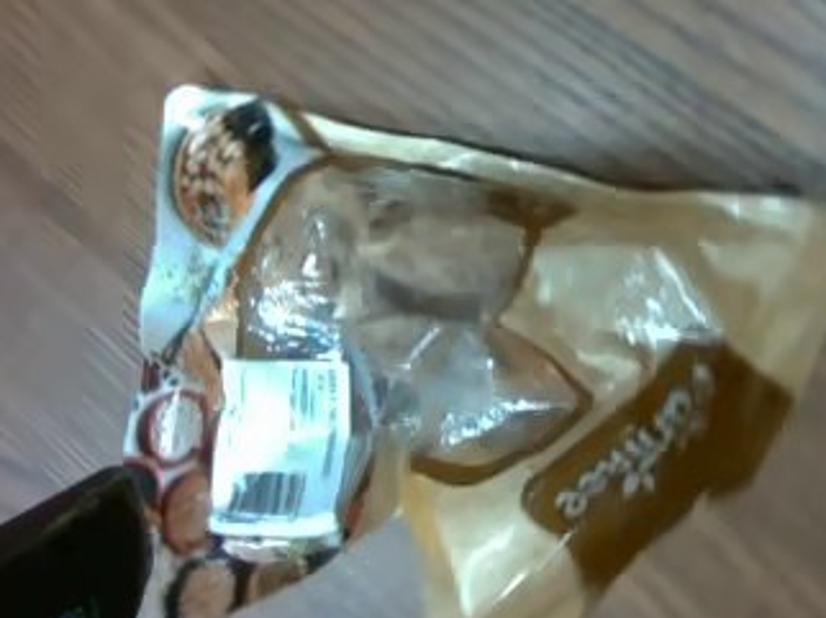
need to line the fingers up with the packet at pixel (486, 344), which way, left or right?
left
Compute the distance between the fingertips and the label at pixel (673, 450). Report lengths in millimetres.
139
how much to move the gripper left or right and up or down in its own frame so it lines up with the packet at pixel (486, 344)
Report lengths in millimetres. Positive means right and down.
(-12, 62)
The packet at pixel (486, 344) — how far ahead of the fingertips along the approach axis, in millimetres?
128
